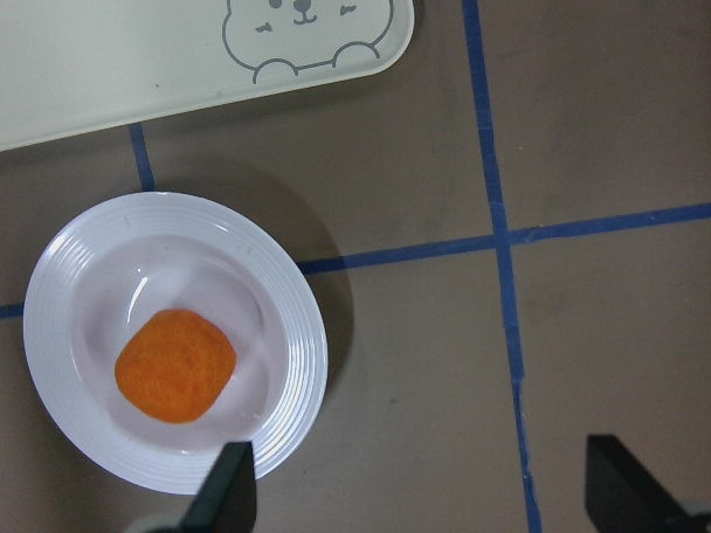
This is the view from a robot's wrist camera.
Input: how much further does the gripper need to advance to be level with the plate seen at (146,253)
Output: 22.7 centimetres.
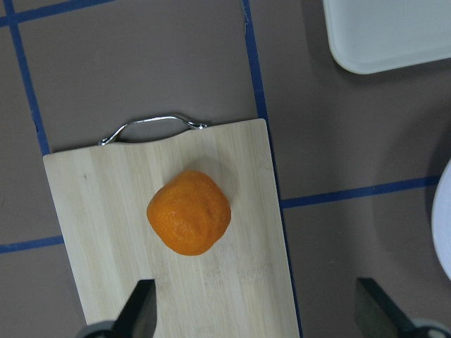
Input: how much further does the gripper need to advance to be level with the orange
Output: 11.5 centimetres.
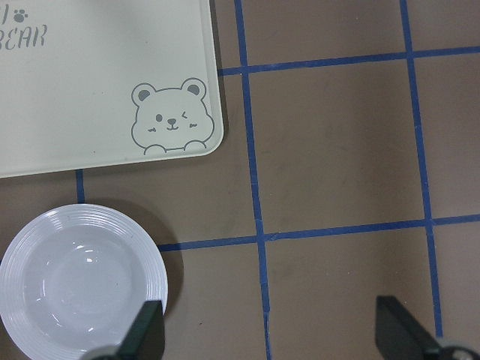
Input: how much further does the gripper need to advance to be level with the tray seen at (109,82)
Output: 34.8 centimetres.
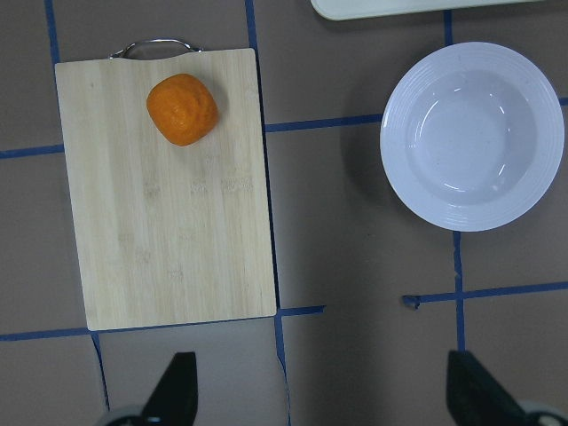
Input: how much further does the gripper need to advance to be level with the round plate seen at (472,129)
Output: 37.1 centimetres.
